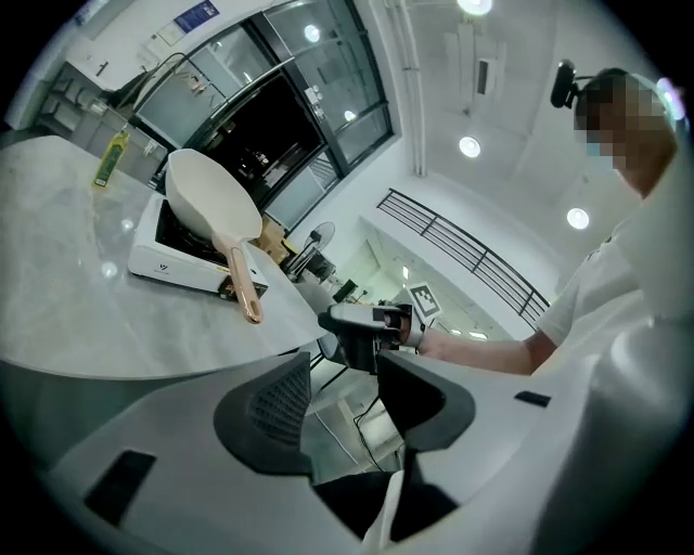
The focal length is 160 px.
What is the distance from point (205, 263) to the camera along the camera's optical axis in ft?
0.875

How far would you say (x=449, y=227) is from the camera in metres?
3.561

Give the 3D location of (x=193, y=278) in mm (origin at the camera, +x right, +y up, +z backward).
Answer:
(-299, -5, -253)

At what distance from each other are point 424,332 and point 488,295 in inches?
161.33

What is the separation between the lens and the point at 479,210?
11.112 feet

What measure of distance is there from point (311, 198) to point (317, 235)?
1.193 meters

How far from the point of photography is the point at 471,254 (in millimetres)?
3251

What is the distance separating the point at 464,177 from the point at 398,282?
3.972m

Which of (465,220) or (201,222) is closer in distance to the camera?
(201,222)

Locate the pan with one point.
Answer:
[210,194]

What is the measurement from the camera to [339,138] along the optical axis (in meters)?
2.836

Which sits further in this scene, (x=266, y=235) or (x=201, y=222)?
(x=266, y=235)

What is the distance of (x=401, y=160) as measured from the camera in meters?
3.778

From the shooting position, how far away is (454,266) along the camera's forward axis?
333.7 cm

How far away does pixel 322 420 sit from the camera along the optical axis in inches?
44.51

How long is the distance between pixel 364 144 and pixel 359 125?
19.44 inches

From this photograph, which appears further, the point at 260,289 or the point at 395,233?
the point at 395,233

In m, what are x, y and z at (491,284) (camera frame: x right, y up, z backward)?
(3.273, -0.202, -2.973)
